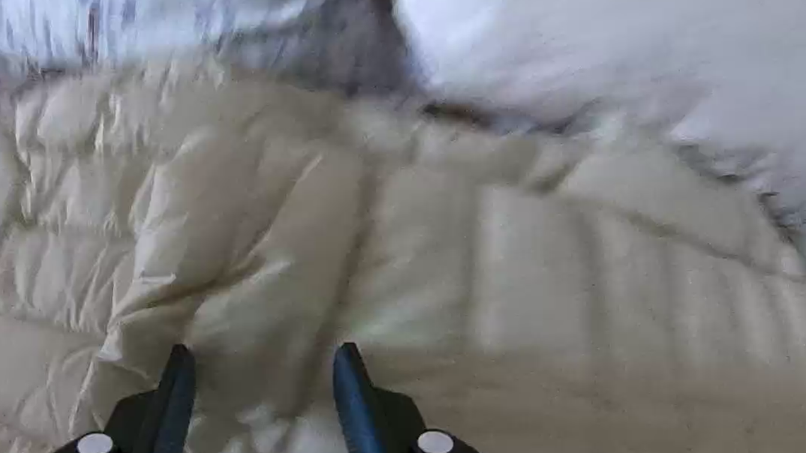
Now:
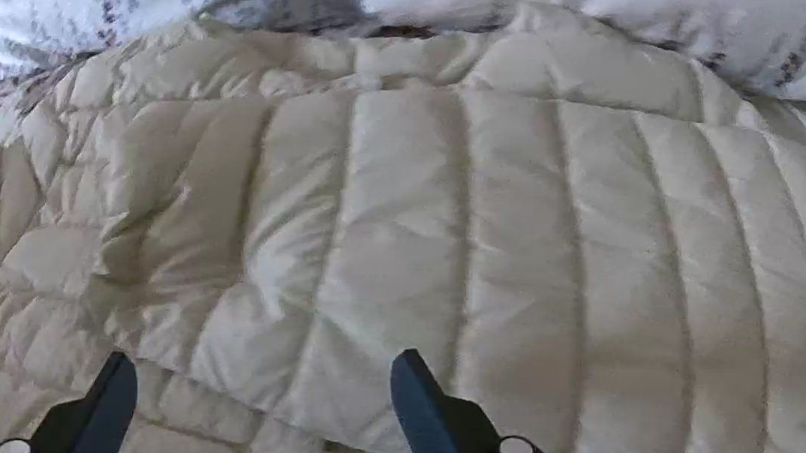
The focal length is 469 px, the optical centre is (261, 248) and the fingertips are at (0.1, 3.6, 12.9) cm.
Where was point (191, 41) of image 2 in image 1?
[208, 82]
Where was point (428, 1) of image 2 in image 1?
[508, 88]
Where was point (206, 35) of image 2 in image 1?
[228, 78]
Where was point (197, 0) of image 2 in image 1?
[214, 28]
